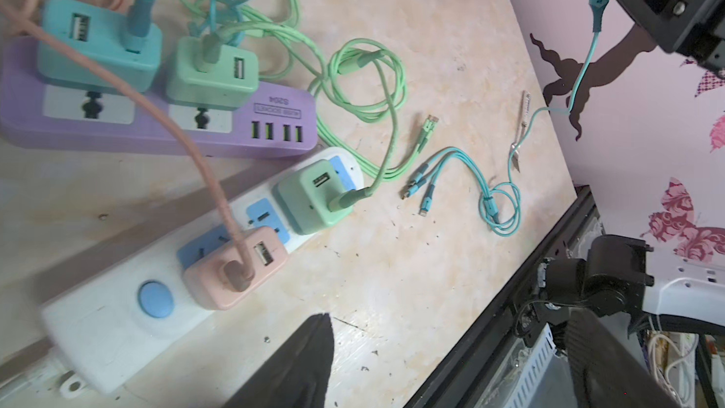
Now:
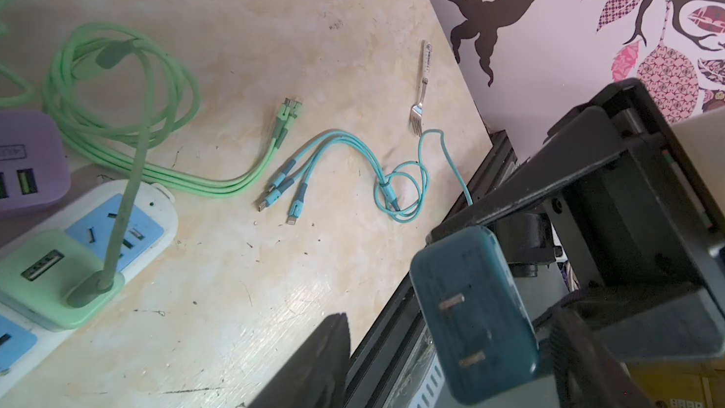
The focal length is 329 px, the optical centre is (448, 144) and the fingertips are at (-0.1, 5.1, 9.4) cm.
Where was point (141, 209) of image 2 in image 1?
[346, 170]
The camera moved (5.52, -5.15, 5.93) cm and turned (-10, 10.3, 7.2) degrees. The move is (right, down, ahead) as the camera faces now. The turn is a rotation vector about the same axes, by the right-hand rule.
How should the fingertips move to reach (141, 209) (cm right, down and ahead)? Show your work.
Same point in image 1: (346, 170)
Lens distortion: small
Corrected for the turn = (346, 170) rotated by (10, -10.3, -7.2) degrees = (278, 130)
Disparity in x = 278 - 141 = 137 px
Pixels from centre = 278 - 448 = -170 px
Depth = (focal length × move right - pixels from centre × move ahead) / disparity = (329 × 5.52 - (-170) × 5.93) / 137 = (1816.08 - (-1008.1)) / 137 = 2824.18 / 137 = 20.6 cm
Right of the camera ≈ -19.2 cm
Down from the camera ≈ 3.9 cm
Offset = (right, down, depth) - fingertips = (-19.2, 3.9, 20.6) - (-0.1, 5.1, 9.4) = (-19.1, -1.2, 11.2) cm
Between the fingers? no
